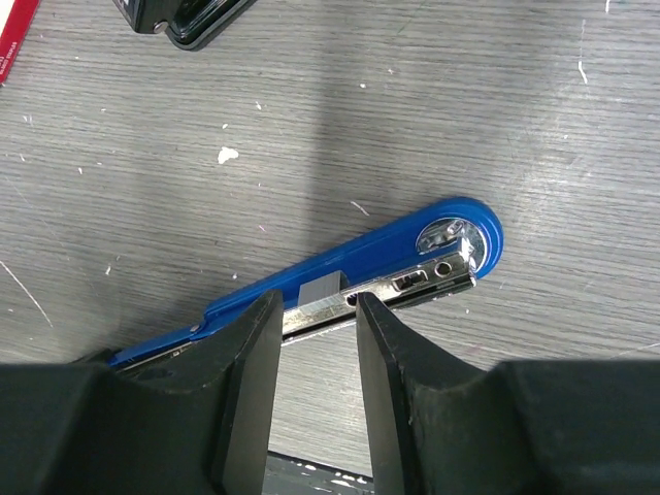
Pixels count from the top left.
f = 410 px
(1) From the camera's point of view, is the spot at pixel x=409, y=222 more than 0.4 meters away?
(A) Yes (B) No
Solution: B
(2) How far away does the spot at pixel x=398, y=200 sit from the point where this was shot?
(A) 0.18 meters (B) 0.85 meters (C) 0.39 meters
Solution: A
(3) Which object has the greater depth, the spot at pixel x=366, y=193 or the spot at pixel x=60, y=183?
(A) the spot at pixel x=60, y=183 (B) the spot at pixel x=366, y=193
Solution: A
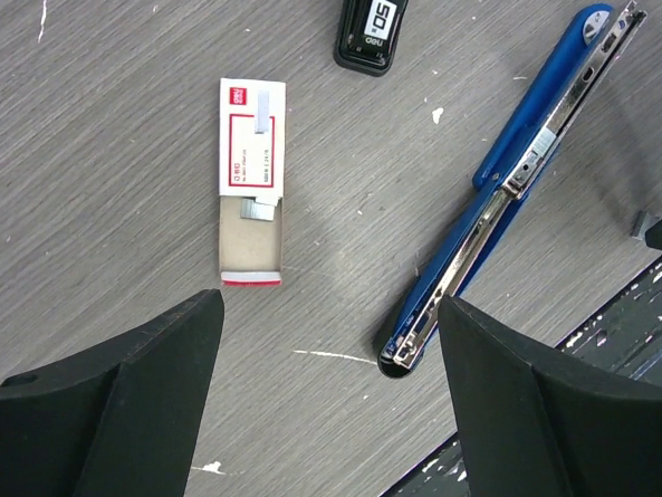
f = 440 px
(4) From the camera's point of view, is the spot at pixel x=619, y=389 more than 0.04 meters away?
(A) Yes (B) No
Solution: A
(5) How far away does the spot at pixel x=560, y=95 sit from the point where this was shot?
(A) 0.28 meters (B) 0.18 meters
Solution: A
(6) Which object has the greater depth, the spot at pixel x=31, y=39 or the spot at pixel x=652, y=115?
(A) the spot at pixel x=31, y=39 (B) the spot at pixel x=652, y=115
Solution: B
